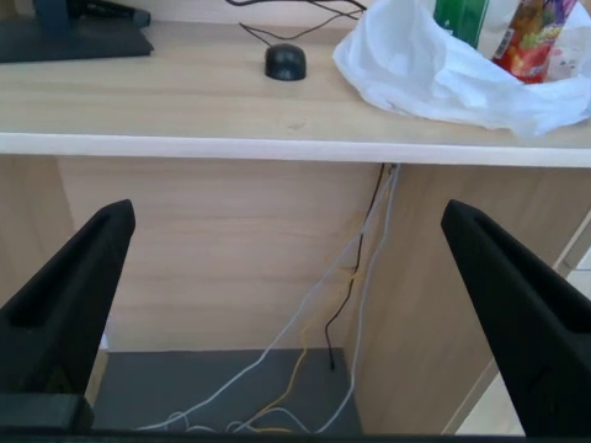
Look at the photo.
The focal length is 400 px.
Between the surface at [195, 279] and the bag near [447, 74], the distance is 87.2cm.
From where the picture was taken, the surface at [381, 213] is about 95.7cm away.
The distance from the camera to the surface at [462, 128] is 40.3cm.
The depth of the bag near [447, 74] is 34.1cm.
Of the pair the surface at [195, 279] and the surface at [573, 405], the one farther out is the surface at [195, 279].
